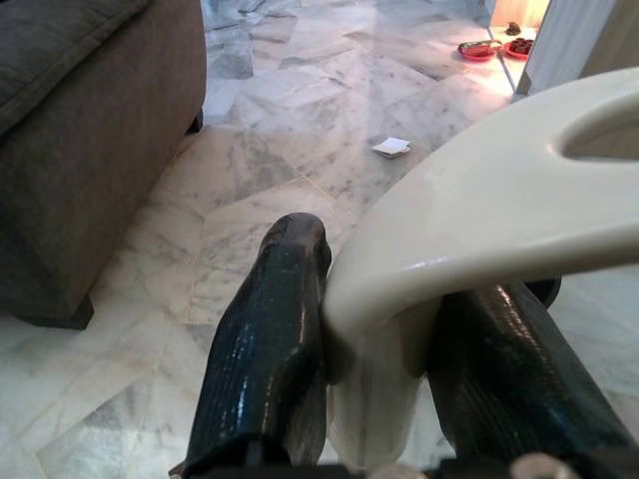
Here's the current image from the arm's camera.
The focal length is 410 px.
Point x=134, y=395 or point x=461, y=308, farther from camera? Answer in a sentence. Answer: Point x=134, y=395 is the farther one.
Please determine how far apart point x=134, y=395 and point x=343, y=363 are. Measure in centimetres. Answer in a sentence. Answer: It's about 84.4 centimeters.
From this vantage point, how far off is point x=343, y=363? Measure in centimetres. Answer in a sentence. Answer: The camera is 7.0 centimeters from point x=343, y=363.
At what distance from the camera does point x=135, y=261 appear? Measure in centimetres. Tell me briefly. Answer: Depth: 99.0 centimeters.
